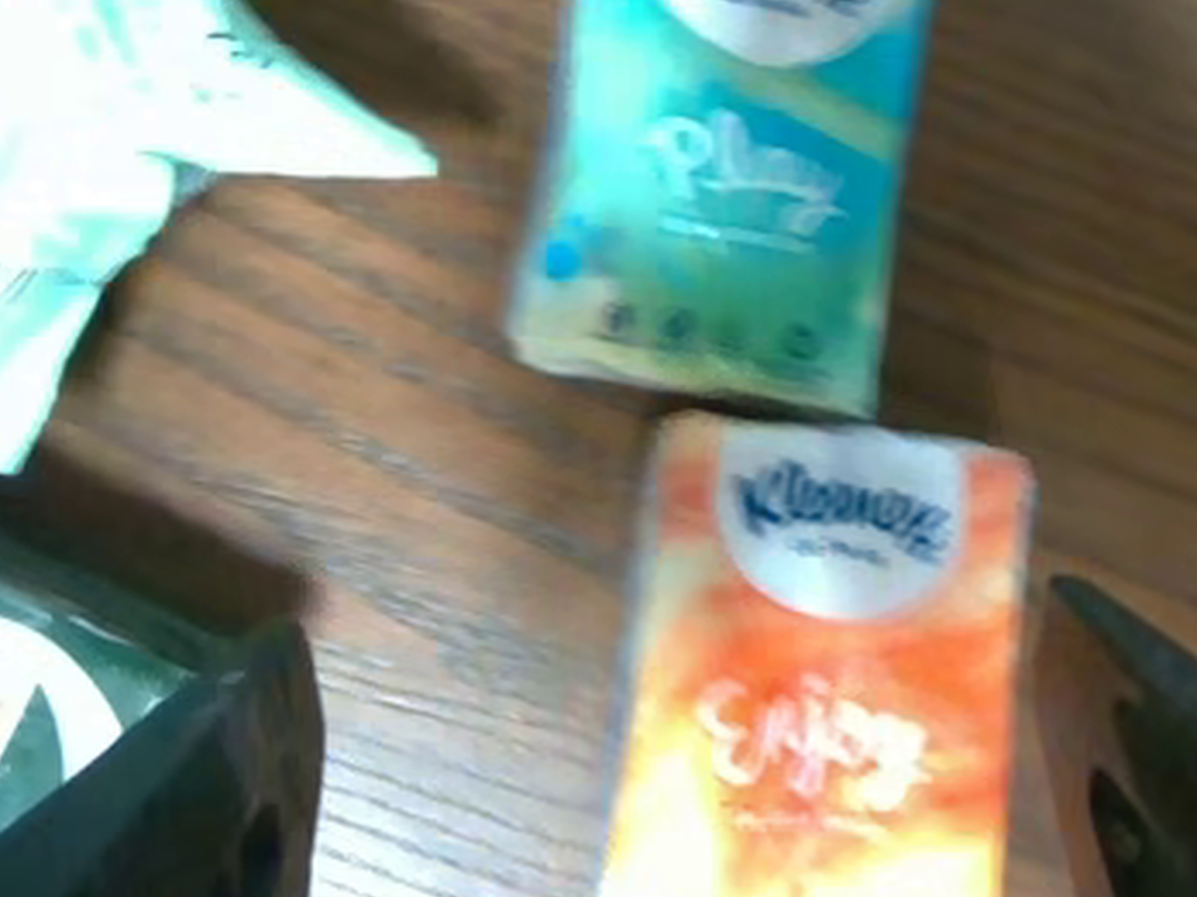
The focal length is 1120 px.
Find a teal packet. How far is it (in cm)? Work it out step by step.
Position in the image: (706, 262)
Edges: (555, 119), (902, 168)
Apparent size = √((902 − 555)² + (168 − 119)²) = 350 px
Actual size ≈ 4.9 cm
Distance from the camera = focal length × actual size ÷ apparent size = 1120 × 4.9 ÷ 350 = 15.7 cm
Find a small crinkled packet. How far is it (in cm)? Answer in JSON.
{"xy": [830, 603], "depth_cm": 14.4}
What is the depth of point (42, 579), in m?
0.157
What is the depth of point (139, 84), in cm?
13.5
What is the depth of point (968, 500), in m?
0.149
